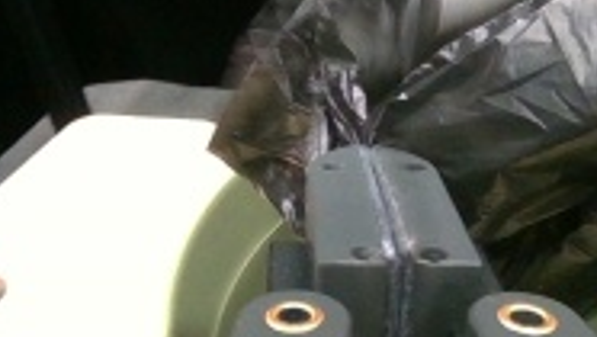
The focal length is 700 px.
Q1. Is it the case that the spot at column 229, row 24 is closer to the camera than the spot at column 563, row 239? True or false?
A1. False.

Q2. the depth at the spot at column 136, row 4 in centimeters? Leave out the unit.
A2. 167

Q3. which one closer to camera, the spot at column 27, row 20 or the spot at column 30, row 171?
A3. spot at column 30, row 171

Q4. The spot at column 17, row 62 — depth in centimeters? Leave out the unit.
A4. 169

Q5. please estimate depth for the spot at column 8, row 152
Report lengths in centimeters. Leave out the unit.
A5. 182

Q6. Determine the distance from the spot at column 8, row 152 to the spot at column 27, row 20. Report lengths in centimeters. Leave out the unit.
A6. 38

